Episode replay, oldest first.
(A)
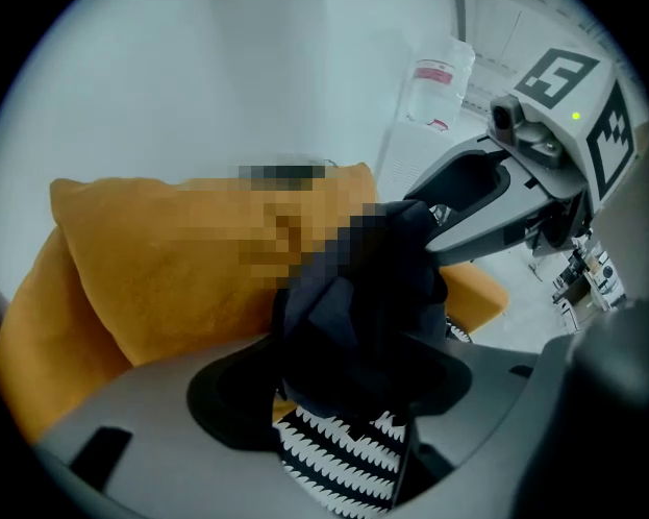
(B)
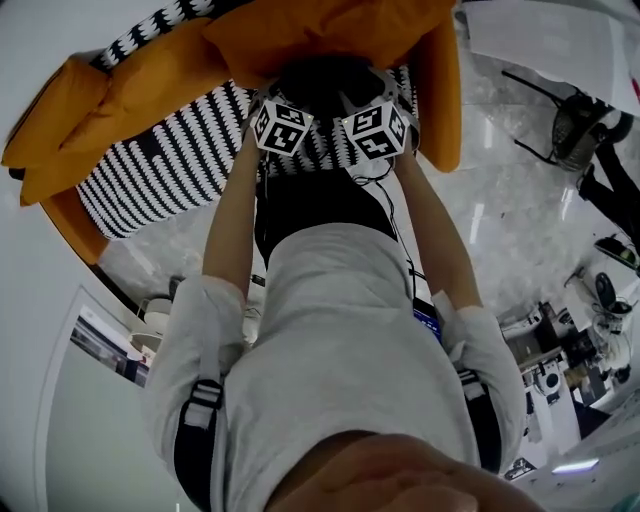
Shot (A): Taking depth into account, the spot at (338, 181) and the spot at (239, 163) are 0.189 m apart.
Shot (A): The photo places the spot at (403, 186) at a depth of 0.673 m.
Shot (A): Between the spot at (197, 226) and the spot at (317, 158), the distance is 0.396 m.
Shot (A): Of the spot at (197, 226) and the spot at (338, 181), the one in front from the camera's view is the spot at (197, 226).
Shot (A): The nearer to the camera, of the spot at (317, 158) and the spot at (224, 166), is the spot at (224, 166).
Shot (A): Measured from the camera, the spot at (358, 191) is 0.293 m away.
